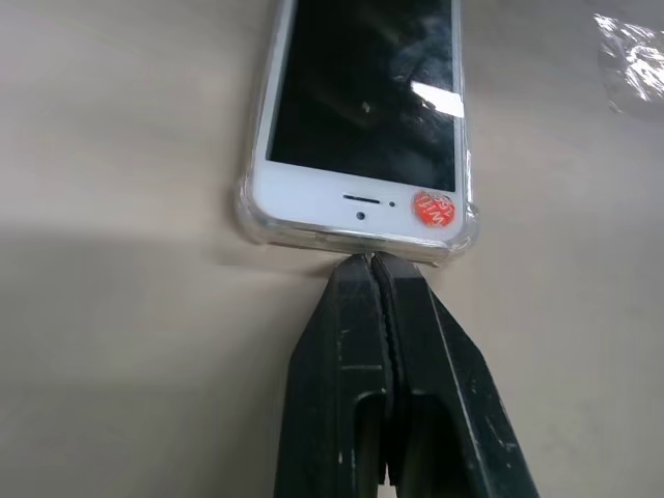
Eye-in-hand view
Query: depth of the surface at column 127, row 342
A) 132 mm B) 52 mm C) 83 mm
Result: C
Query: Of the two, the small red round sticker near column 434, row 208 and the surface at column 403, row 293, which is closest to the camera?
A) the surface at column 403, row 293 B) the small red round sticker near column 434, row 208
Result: A
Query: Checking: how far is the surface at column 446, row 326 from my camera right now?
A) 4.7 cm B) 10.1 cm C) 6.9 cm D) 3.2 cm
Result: C
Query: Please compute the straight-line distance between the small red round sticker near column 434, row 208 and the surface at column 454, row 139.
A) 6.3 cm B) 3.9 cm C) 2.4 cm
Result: C
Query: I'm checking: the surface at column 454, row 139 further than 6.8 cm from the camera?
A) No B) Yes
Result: B
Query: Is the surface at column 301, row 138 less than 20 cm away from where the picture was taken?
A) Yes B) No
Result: A
